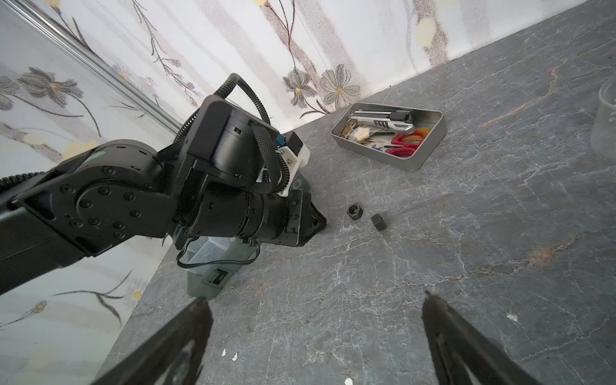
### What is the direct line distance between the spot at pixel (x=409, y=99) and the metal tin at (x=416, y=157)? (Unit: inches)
6.3

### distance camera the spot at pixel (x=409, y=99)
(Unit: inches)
16.0

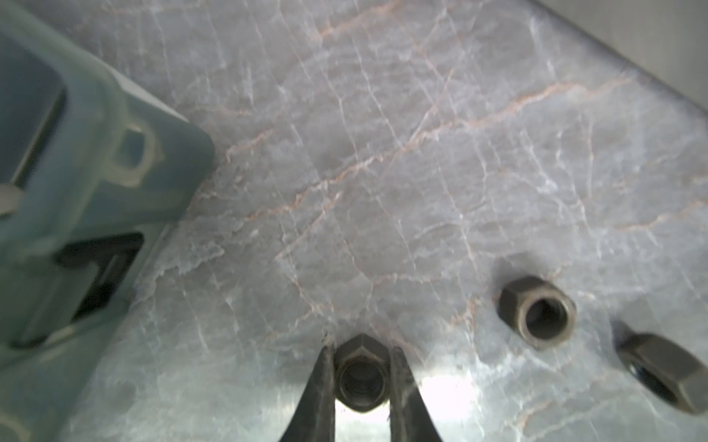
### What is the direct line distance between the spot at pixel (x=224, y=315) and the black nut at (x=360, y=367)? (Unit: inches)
2.3

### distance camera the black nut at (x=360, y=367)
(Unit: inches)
3.7

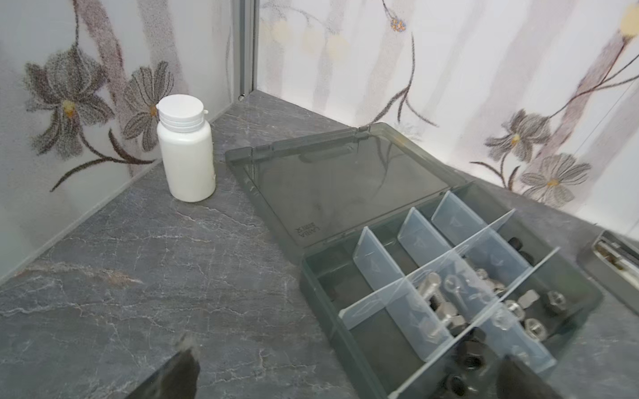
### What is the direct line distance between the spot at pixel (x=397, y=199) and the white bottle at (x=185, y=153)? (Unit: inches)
11.0

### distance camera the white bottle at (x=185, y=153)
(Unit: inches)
12.5

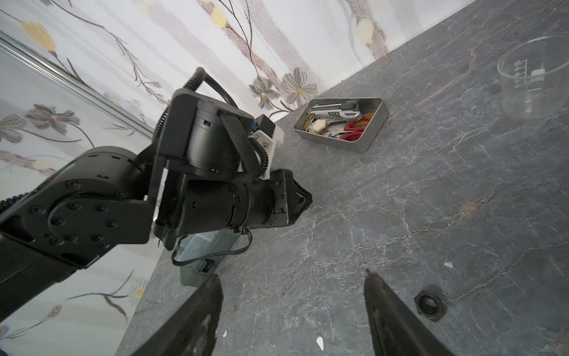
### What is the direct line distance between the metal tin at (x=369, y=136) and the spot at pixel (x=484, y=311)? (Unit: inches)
9.0

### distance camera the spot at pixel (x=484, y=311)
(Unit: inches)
6.6

